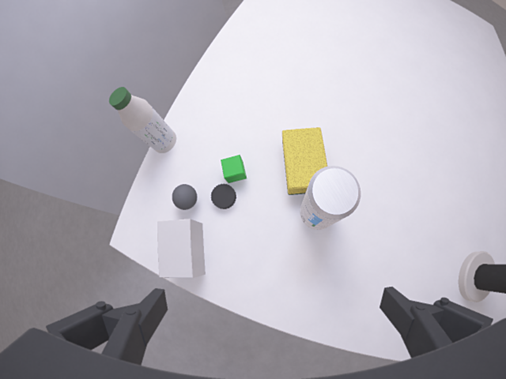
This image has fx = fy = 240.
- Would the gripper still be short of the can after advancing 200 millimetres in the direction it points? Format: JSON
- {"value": false}
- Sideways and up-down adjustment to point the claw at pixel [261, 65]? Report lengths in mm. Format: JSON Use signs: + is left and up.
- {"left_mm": 3, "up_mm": 252}
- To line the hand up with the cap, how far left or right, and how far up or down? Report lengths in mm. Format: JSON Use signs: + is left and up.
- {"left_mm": 61, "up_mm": 11}
